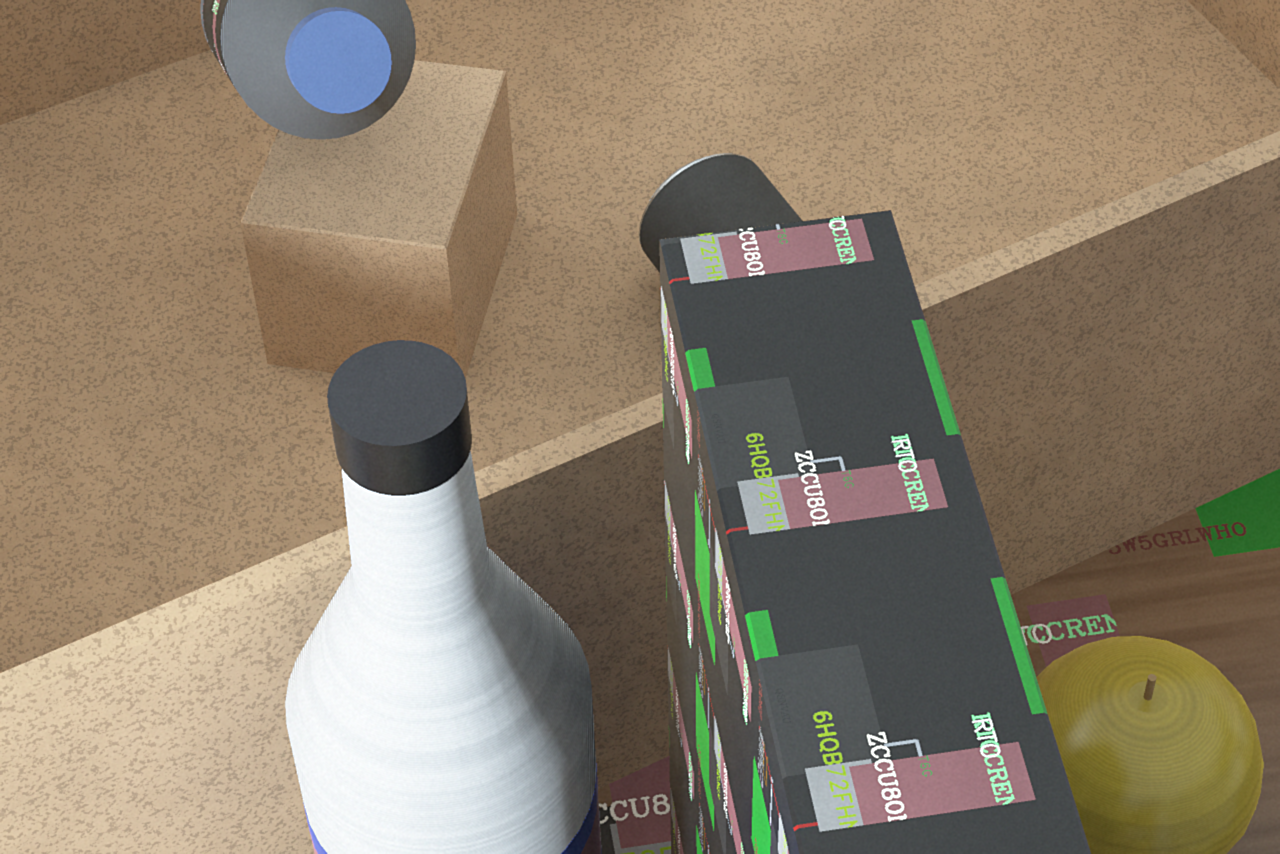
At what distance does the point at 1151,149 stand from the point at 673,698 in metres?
0.406

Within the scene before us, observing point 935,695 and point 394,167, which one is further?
point 394,167

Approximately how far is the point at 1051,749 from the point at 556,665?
0.161 m

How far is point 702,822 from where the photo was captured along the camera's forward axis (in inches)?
27.02

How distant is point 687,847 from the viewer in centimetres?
74.3

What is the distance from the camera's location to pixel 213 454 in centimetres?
94.0

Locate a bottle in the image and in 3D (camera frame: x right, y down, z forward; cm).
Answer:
(314, 59), at (-9.5, -10.7, 76.7)

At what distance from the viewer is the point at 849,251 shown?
0.594 metres

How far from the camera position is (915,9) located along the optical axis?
108.7cm

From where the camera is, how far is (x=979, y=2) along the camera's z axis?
1089mm

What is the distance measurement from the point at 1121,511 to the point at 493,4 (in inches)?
14.34

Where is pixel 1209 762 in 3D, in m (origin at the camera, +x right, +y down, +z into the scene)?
(0.168, 0.099, 0.775)

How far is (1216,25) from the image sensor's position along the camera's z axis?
107.4 cm

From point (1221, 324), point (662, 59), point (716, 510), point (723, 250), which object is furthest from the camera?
point (662, 59)

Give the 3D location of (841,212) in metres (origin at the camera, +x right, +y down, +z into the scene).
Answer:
(0.078, -0.083, 1.012)

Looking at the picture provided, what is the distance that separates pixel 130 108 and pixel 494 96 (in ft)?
0.619

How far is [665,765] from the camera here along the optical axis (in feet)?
2.805

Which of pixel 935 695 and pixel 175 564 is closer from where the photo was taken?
pixel 935 695
